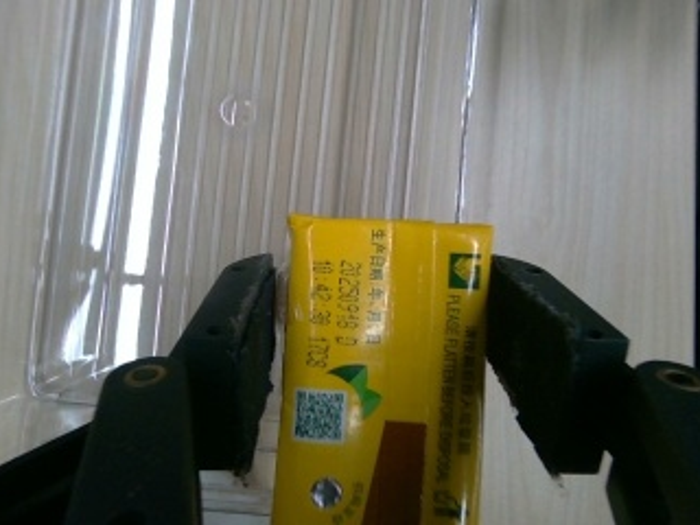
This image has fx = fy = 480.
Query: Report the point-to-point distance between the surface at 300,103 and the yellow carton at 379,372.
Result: 15.9 centimeters
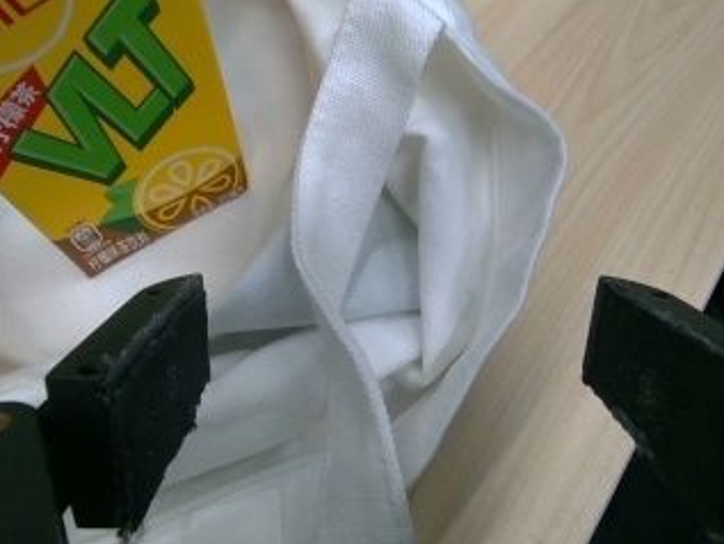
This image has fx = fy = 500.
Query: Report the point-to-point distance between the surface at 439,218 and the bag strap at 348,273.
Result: 2.8 centimeters
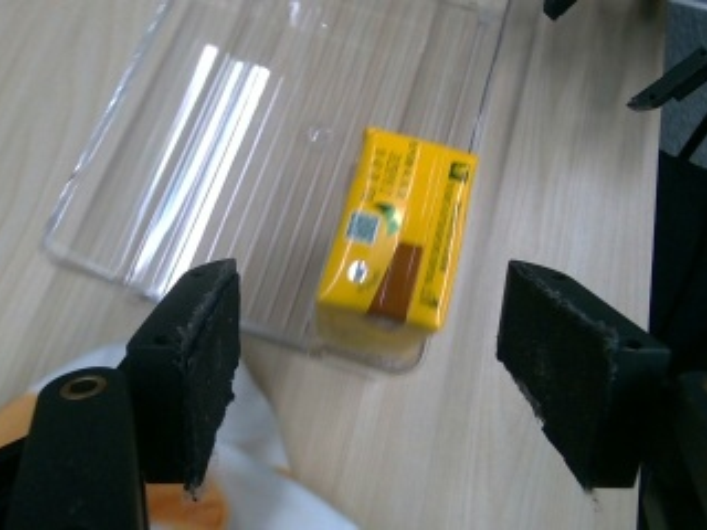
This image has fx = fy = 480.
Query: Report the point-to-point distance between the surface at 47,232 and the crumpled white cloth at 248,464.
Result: 17.0 centimeters
